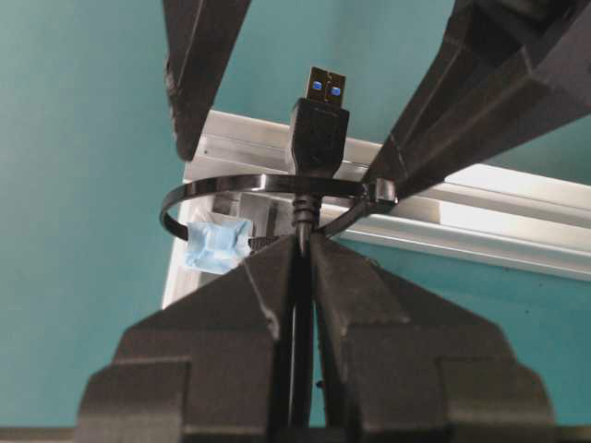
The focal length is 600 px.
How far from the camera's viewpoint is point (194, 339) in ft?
0.25

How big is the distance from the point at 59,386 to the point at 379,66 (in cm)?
17.8

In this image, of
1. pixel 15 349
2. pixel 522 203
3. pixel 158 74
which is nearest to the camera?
pixel 15 349

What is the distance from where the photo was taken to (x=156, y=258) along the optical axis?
8.35 inches

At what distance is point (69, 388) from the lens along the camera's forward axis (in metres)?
0.19

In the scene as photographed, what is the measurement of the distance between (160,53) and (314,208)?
117mm

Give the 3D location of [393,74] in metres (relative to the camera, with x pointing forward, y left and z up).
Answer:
(0.259, -0.044, 0.067)

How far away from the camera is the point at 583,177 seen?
26.2 centimetres

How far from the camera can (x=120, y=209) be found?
0.706 ft

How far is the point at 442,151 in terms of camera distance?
129 millimetres

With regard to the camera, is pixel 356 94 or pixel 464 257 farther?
pixel 356 94

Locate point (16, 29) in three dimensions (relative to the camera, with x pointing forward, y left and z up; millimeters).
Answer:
(230, 106, 77)

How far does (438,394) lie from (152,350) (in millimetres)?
35

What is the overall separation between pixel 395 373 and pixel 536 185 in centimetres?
16.6

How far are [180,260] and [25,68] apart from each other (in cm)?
10.5

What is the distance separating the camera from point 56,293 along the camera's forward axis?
202 mm

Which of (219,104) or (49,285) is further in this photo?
(219,104)

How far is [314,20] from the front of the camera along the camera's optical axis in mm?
260

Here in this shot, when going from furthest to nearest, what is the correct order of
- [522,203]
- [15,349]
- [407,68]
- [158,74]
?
1. [407,68]
2. [158,74]
3. [522,203]
4. [15,349]

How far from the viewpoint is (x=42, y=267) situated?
203 mm

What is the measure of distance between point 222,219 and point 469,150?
8.5cm

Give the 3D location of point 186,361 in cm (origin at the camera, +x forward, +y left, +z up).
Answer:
(7.3, 1.3, -1.6)

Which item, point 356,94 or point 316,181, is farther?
point 356,94
